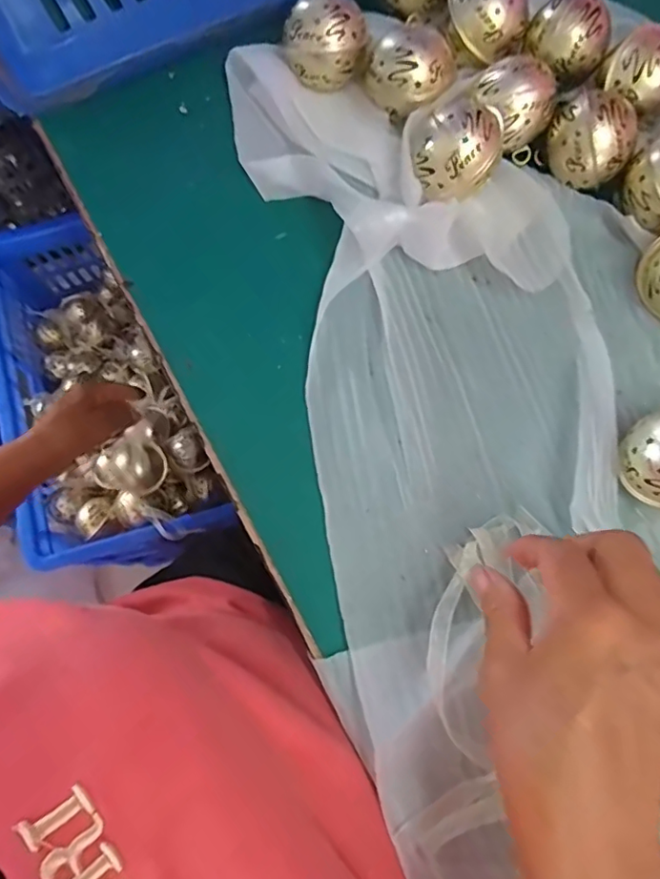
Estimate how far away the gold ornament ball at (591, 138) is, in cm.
34.6
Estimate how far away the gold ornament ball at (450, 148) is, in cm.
33.8
